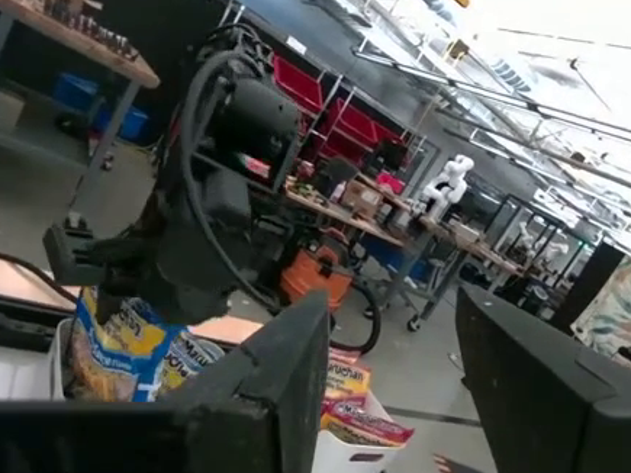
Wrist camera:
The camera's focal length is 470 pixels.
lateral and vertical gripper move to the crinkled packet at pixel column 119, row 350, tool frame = 216 millimetres to the left / 200 millimetres down.
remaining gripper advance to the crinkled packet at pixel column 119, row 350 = 259 millimetres.
